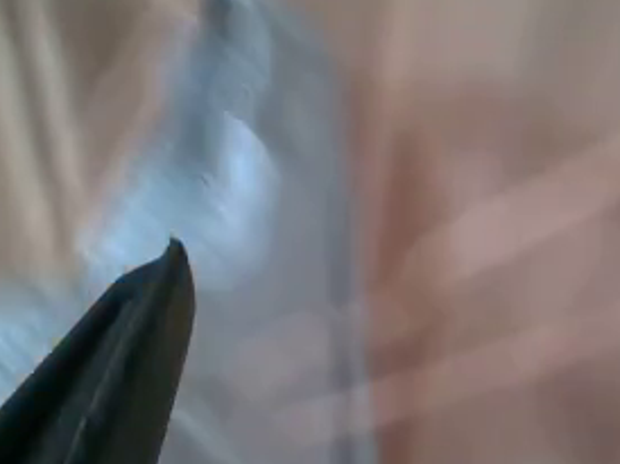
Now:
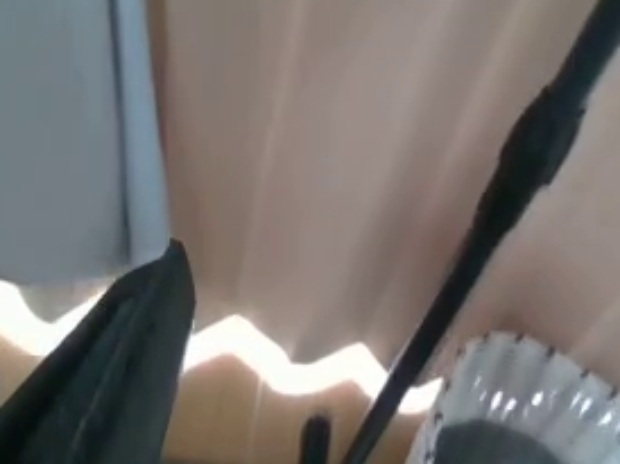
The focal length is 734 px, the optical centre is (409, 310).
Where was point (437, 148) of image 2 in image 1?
out of view
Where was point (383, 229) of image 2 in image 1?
out of view
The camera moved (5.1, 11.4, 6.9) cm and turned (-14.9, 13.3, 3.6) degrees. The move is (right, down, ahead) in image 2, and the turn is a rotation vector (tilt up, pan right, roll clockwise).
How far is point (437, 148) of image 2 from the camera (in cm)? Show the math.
In image 1: out of view, so can't triangulate
Depth: about 81.6 cm
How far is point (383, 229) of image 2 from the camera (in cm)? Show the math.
In image 1: out of view, so can't triangulate
Depth: about 92.9 cm
